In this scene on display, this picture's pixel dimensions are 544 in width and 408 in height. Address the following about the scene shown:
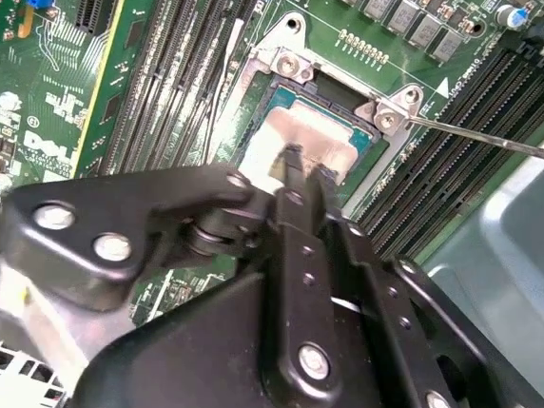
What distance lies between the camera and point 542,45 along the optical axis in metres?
0.13

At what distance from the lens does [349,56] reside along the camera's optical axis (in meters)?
0.15

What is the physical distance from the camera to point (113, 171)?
0.565 ft

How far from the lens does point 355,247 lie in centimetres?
11.4

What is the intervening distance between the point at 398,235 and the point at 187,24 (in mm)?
135

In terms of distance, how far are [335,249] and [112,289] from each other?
0.225 feet

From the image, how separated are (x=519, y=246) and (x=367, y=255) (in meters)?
0.09

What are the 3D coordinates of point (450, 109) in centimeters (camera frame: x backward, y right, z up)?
(-15.7, 7.5, 3.9)

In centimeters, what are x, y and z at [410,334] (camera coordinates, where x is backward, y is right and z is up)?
(-8.1, 3.0, -2.8)

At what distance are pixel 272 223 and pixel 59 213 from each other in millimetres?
54

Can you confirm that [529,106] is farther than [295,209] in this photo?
Yes

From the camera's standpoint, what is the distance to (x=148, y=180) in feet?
0.30

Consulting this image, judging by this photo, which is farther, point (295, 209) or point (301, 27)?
point (301, 27)

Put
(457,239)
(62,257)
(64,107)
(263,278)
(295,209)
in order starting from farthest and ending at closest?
1. (457,239)
2. (64,107)
3. (295,209)
4. (263,278)
5. (62,257)

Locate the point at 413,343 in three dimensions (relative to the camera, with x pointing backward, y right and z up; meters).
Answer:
(-0.078, 0.029, -0.029)

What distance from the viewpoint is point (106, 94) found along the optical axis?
13.3 cm

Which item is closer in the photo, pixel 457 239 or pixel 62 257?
pixel 62 257

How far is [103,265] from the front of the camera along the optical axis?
0.208 feet

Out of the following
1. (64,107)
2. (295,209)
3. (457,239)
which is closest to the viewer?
(295,209)

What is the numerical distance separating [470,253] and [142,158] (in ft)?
0.52

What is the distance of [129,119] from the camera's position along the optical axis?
0.521 feet

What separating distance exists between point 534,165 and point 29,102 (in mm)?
223

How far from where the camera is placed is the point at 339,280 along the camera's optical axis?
0.11 meters
